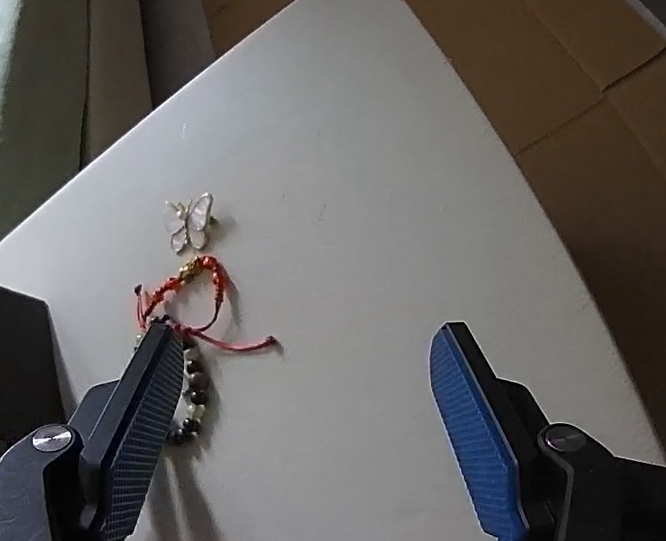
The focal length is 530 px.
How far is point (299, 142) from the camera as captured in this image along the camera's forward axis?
0.267 m

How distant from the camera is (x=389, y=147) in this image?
0.782 feet

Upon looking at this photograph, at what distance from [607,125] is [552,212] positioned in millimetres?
139

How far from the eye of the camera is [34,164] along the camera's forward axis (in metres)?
0.564

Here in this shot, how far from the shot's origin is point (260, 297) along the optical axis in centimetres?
25.4

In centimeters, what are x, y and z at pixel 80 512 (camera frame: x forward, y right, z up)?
(6.9, -3.7, -3.8)

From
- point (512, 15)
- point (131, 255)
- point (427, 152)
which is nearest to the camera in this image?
point (427, 152)

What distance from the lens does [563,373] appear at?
0.578 ft

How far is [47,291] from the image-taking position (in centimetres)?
34.8

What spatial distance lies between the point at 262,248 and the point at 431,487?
139 mm

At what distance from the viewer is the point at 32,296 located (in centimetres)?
35.7

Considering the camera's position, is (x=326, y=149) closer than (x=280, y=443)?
No

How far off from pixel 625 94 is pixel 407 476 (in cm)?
61.4

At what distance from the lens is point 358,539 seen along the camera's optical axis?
0.647ft

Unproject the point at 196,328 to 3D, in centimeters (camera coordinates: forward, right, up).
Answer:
(27.0, -7.0, -3.1)

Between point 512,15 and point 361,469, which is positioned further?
point 512,15

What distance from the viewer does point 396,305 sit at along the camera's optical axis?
21.8 cm

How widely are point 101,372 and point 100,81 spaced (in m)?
0.659

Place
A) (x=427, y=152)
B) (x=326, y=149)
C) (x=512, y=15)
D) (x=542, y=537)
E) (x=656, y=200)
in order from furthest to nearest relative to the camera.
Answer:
(x=512, y=15)
(x=656, y=200)
(x=326, y=149)
(x=427, y=152)
(x=542, y=537)

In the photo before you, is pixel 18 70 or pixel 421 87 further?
pixel 18 70

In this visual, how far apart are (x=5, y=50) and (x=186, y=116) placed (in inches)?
20.16

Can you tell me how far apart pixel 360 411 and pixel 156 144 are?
221 mm

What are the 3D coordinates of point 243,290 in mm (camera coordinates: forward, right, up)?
(261, -44, -10)
